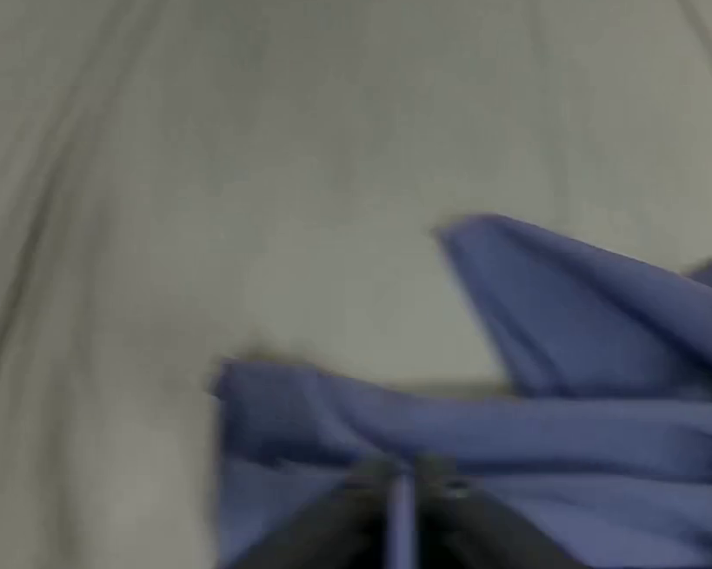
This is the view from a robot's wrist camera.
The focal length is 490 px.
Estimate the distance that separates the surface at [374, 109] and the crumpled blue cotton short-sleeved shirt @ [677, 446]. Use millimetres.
230 millimetres
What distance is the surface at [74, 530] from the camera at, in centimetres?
15.6 centimetres
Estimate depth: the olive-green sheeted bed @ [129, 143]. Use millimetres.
230 millimetres
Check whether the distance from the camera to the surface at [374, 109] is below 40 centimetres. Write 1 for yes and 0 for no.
1
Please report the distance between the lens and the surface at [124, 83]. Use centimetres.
24.7 centimetres
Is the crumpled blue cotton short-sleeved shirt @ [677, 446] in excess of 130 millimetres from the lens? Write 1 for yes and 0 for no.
1
